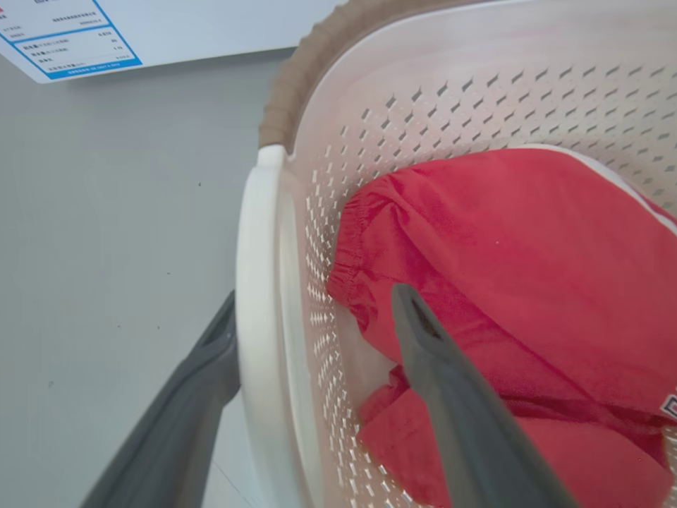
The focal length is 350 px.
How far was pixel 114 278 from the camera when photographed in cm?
23.3

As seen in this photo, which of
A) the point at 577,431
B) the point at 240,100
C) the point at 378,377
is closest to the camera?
the point at 577,431

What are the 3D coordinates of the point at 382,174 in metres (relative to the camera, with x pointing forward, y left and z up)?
(0.181, -0.023, 0.042)

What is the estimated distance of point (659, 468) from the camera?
147 millimetres

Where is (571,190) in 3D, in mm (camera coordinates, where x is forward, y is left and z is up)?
(175, -118, 33)

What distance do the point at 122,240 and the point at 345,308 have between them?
167 millimetres

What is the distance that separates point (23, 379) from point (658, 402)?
1.219 feet

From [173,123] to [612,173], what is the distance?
28.5 centimetres

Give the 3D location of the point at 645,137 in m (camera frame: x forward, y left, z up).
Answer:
(0.195, -0.177, 0.067)

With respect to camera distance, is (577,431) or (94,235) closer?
(577,431)

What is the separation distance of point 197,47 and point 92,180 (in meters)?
0.126

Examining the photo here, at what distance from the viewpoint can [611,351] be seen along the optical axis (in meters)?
0.156

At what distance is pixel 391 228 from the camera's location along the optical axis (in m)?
0.173

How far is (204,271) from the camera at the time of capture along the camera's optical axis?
0.763ft

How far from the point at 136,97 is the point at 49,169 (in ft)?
0.272

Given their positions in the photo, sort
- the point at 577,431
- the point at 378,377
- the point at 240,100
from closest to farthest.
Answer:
the point at 577,431
the point at 378,377
the point at 240,100

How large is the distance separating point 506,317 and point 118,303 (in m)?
0.238

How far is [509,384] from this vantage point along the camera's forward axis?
0.560ft

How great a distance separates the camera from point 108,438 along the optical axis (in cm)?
21.9

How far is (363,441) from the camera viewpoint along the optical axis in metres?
0.176

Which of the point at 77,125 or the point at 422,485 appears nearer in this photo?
the point at 422,485

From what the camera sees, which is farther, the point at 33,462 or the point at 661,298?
the point at 33,462

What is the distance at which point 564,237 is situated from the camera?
0.539 feet
